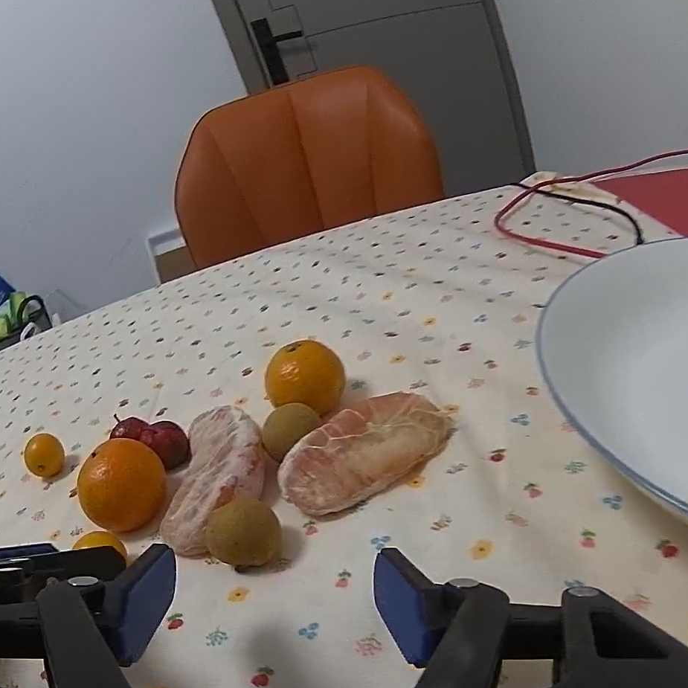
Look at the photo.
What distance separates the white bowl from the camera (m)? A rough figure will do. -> 0.19 m.
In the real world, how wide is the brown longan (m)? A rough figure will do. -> Close to 0.03 m.
